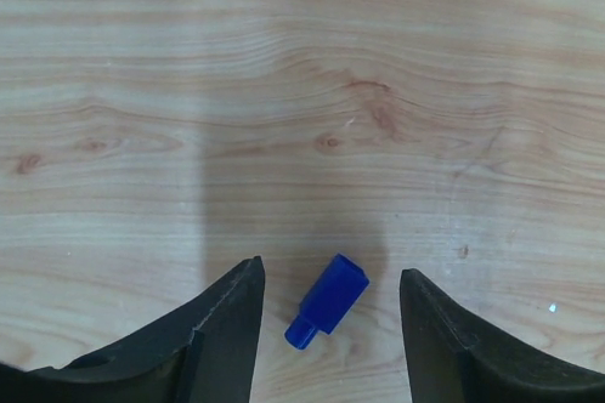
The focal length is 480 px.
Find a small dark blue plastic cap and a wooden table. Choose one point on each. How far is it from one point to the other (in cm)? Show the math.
Small dark blue plastic cap: at (326, 300), depth: about 15.5 cm
Wooden table: at (422, 63), depth: about 15.5 cm
Offset across the image: about 8.4 cm
Depth offset = 15.5 - 15.5 = 0.0 cm
Total distance = sqrt(offset across the image^2 + depth offset^2) = sqrt(8.4^2 + 0.0^2) = 8.4 cm
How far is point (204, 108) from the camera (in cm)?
15.2
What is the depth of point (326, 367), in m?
0.171
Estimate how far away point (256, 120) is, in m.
0.154
